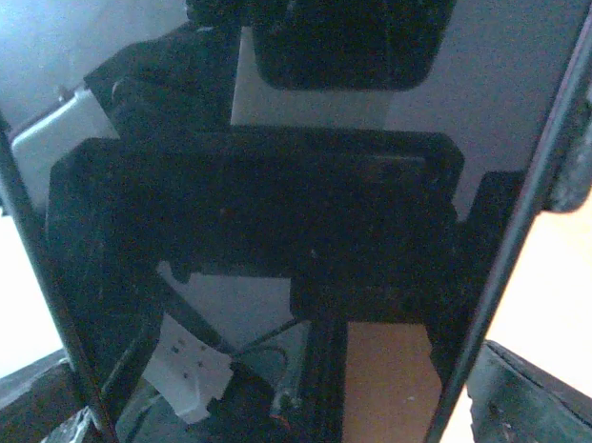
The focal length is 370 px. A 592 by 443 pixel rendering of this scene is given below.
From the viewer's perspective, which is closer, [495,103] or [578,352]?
[495,103]

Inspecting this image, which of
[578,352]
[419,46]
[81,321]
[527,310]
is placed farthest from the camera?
[527,310]

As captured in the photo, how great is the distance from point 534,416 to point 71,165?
84 mm

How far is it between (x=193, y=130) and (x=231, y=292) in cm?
3.0

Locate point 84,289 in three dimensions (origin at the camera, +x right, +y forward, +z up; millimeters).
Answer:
(-37, 63, -12)

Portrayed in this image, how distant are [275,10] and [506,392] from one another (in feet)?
0.253

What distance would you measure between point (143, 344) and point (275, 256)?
1.29 inches

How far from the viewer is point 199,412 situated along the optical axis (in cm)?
8.3

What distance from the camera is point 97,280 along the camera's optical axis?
0.063m

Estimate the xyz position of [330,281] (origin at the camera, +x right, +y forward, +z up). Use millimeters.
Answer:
(6, 65, -11)

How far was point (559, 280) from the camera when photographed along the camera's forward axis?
1.067 feet

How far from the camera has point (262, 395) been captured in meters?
0.081

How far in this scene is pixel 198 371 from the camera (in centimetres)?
7.7

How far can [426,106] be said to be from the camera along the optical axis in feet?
0.163

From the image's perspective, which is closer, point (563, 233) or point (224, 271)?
point (224, 271)

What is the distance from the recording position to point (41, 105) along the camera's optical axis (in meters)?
0.048

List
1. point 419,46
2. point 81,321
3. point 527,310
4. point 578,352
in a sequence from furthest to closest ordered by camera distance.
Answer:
point 527,310
point 578,352
point 81,321
point 419,46

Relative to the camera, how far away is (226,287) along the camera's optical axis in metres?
0.066

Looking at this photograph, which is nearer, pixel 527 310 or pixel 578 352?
pixel 578 352

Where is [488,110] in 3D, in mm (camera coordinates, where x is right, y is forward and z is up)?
(25, 49, 15)

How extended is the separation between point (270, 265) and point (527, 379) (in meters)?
0.053

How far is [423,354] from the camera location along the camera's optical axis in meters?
0.073

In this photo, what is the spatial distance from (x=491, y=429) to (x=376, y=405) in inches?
0.98
